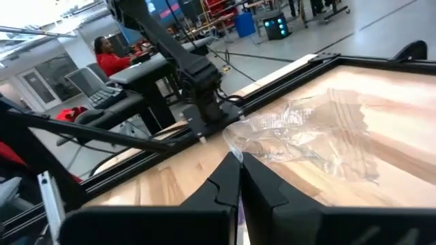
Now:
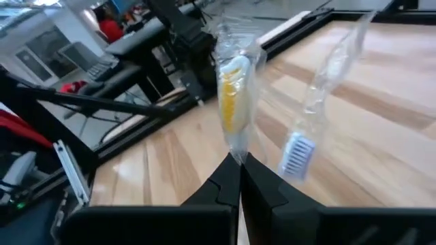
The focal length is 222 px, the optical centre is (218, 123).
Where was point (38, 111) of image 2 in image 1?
[27, 138]
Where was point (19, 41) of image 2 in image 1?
[29, 64]
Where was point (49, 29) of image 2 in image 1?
[60, 55]
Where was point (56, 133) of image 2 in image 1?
[44, 163]
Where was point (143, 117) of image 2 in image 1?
[139, 151]
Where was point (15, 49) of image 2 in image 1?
[23, 71]
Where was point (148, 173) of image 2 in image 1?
hidden
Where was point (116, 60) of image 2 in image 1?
[119, 89]
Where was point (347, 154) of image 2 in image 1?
hidden
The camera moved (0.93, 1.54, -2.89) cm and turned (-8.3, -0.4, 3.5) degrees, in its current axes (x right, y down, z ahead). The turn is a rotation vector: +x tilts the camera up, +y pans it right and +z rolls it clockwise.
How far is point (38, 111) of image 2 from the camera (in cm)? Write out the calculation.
Match in image 1: (27, 138)
Lens distortion: small
Corrected for the turn = (27, 138) rotated by (8.3, 0.4, -3.5) degrees = (31, 117)
Parallax in x = 31 - 38 = -7 px, too small to triangulate
Depth by eye ≈ 45.3 cm
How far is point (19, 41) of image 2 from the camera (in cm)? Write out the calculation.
Match in image 1: (29, 64)
Lens distortion: small
Corrected for the turn = (29, 64) rotated by (8.3, 0.4, -3.5) degrees = (19, 41)
Parallax in x = 19 - 19 = 0 px, too small to triangulate
Depth by eye ≈ 397.4 cm
